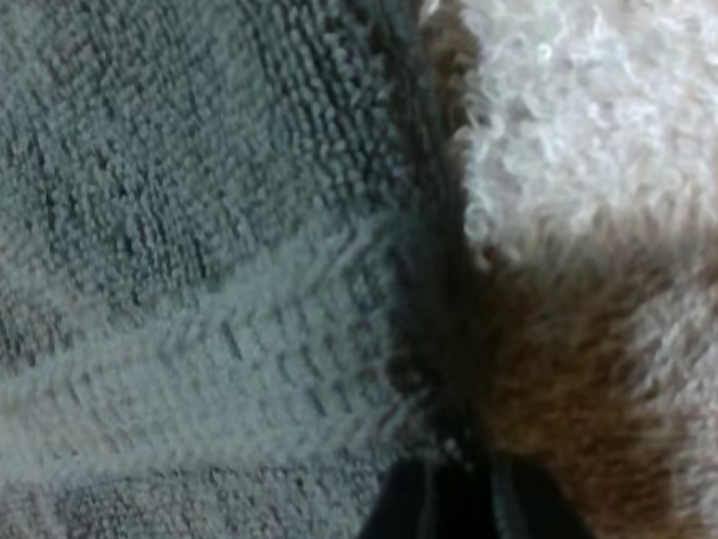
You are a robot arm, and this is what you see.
[request] How much distance separates the camera from the spot at [103, 474], in cm?
[reply] 19.2 centimetres
[request] Which would the camera see as farther away: the spot at [224, 227] or the spot at [566, 352]?
[reply] the spot at [224, 227]
[request] How far apart are the spot at [539, 434] and the spot at [566, 352] in real space, point to point, in cm?
[reply] 1.4 centimetres
[request] Along the viewing direction, how far away is the spot at [578, 464], in cm?
[reply] 12.4 centimetres
[request] Which one's nearer, the spot at [374, 47] or the spot at [359, 443]?
[reply] the spot at [374, 47]
[request] I want to know how far the spot at [539, 434] is from the camera. In cm, please.
[reply] 12.6 centimetres
[request] Calculate the distance from the spot at [224, 227] to the spot at [578, 464]. In cm, please.
[reply] 5.9 centimetres
